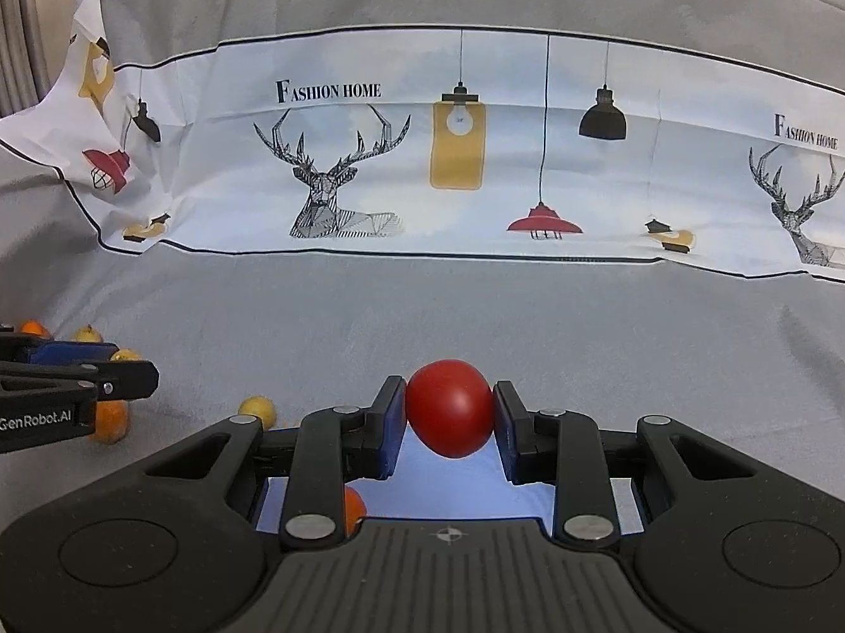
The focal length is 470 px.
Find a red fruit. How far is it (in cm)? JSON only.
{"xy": [449, 407], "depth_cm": 13.2}
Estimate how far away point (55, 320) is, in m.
0.380
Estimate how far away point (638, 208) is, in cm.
54.1
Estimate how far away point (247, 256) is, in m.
0.468
